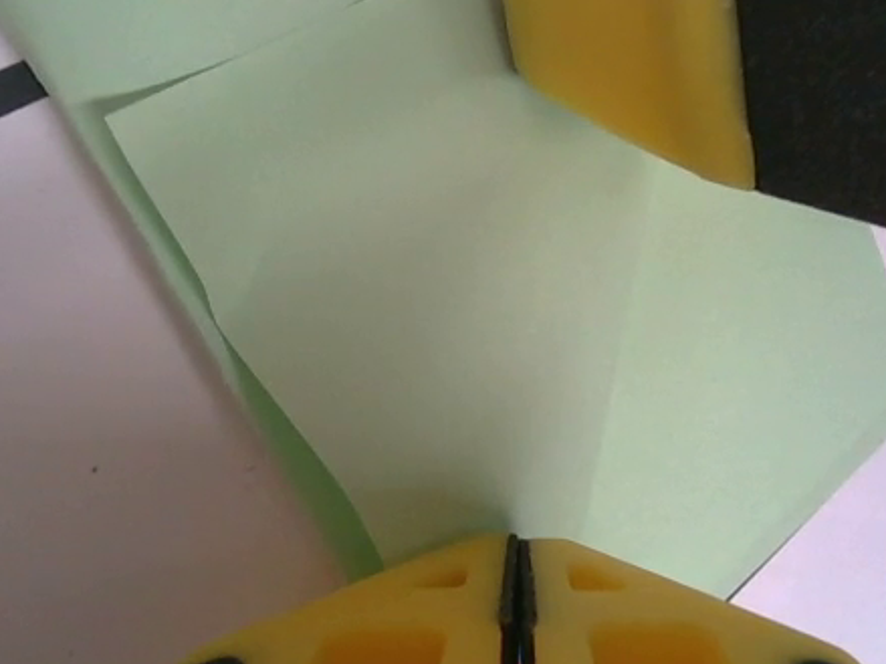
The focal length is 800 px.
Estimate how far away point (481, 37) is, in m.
0.100
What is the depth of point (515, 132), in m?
0.101
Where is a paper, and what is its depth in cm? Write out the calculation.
Location: (527, 329)
Edge pixels: (350, 8), (752, 569)
Span in the image = √((752 - 350)² + (569 - 8)²) = 690 px
Actual span ≈ 9.5 cm
Distance = focal length · actual span / span in the image = 800 · 9.5 / 690 = 11.0 cm
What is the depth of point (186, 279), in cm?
8.4
